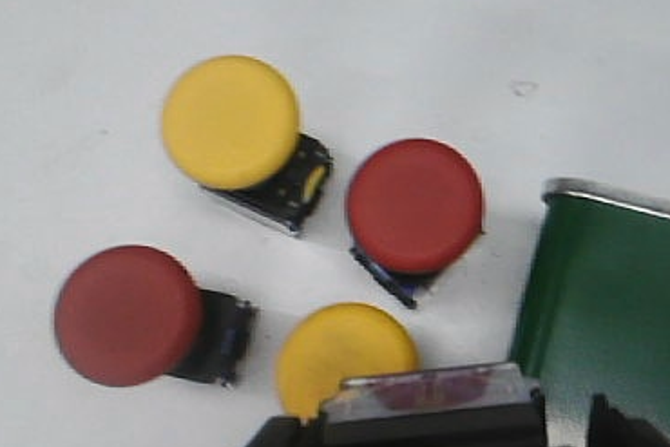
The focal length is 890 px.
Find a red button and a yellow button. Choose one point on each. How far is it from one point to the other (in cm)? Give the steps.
Red button: at (129, 312), depth ≈ 23.7 cm
Yellow button: at (229, 113), depth ≈ 24.7 cm
Gap across the image ≈ 6.0 cm
Depth gap = 24.7 - 23.7 = 1.0 cm
Distance = √(gap across the image² + depth gap²) = √(6.0² + 1.0²) = 6.1 cm
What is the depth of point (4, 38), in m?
0.327
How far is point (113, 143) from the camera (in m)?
0.321
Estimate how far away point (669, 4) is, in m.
0.330
